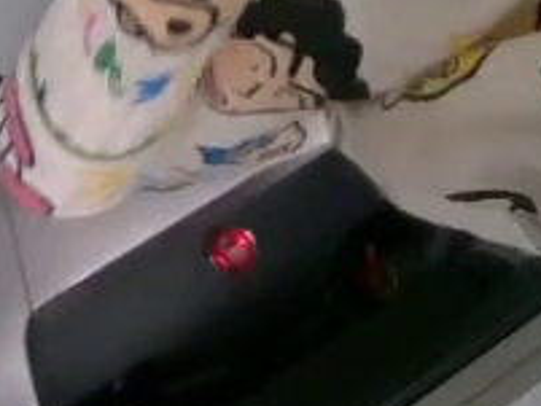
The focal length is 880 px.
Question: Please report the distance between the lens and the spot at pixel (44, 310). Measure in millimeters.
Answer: 478

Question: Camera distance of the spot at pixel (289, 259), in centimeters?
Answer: 52.7

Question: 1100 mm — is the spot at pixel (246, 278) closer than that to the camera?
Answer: yes

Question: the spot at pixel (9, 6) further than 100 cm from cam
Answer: no

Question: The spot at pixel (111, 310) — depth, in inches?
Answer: 19.3

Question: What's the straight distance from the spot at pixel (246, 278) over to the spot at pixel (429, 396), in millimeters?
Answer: 226

